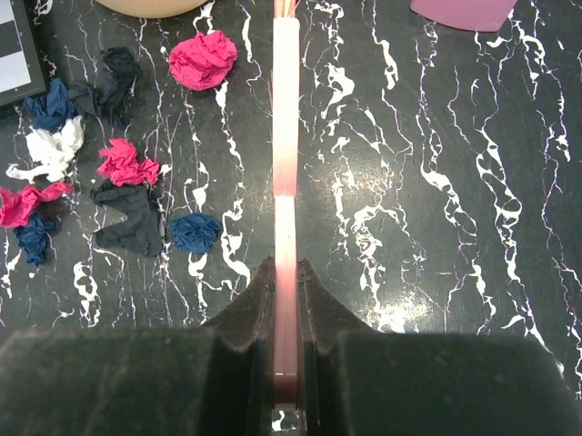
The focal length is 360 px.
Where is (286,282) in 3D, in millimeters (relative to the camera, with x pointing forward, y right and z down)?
(125, -2, 21)

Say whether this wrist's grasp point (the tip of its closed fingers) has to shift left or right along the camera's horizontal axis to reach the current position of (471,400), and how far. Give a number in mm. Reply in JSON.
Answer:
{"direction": "right", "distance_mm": 17}

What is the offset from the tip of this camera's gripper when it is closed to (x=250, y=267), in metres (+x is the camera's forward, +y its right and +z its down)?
(0.223, -0.041, 0.028)

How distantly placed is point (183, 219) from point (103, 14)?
9.87 inches

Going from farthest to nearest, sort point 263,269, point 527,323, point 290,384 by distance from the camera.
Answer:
point 527,323
point 263,269
point 290,384

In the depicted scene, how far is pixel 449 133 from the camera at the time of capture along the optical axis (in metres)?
0.360

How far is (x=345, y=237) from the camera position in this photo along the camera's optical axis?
1.199 feet

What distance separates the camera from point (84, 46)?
0.394m

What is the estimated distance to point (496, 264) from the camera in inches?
13.89

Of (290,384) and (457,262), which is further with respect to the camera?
(457,262)

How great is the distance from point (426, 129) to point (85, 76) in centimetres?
37.4

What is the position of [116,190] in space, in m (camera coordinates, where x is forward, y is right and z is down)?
(0.365, -0.179, -0.032)

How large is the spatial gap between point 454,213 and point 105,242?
14.33 inches

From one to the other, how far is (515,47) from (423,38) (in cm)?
9.2

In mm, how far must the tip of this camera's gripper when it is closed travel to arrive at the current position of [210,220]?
221

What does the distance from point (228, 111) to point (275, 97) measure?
26.8cm

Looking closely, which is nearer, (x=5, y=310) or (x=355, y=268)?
(x=355, y=268)

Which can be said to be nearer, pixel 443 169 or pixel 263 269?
pixel 263 269

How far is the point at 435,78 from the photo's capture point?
36.2cm

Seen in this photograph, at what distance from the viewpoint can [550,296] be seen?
34.8cm

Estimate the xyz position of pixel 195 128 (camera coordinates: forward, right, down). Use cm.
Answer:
(38.1, -10.2, -10.0)

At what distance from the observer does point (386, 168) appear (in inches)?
14.33

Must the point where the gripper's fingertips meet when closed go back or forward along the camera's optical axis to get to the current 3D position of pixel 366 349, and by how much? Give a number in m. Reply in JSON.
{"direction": "back", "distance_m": 0.113}

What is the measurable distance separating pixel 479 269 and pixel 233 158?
27.5cm

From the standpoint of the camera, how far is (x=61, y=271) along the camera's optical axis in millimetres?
389

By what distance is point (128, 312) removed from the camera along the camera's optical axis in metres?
0.382

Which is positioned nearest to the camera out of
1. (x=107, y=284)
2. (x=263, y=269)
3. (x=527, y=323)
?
(x=263, y=269)
